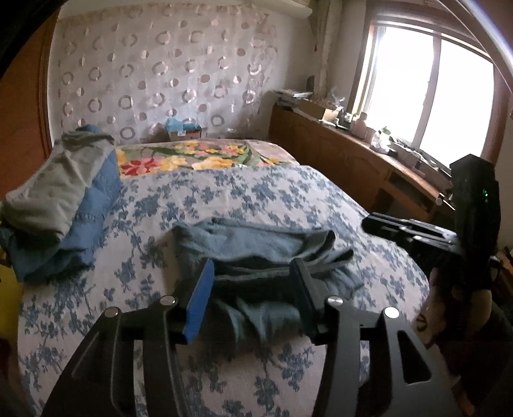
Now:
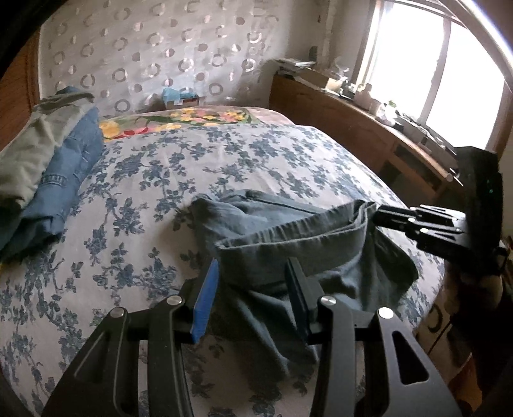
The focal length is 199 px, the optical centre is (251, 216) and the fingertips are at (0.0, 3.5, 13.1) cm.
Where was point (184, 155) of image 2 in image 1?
[195, 199]
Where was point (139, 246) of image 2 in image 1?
[164, 278]
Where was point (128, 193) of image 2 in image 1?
[149, 231]
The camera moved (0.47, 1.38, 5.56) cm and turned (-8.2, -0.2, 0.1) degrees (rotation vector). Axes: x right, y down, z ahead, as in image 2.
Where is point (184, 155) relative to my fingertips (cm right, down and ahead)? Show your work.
Same point in image 1: (195, 199)
Lens distortion: too large to triangulate
Depth by eye ≈ 28.8 cm
Right of the camera ≈ -10.4 cm
Down from the camera ≈ -9.4 cm
Offset = (right, down, depth) - fingertips = (-10.4, -9.4, 28.8) - (0.0, 3.5, 13.1) = (-10.4, -12.9, 15.7) cm
Between the fingers? no
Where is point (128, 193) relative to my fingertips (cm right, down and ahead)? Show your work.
Same point in image 1: (149, 231)
Lens distortion: too large to triangulate
Depth by eye ≈ 21.5 cm
Right of the camera ≈ -15.5 cm
Down from the camera ≈ -2.9 cm
Offset = (right, down, depth) - fingertips = (-15.5, -2.9, 21.5) - (0.0, 3.5, 13.1) = (-15.5, -6.4, 8.4) cm
Between the fingers? no
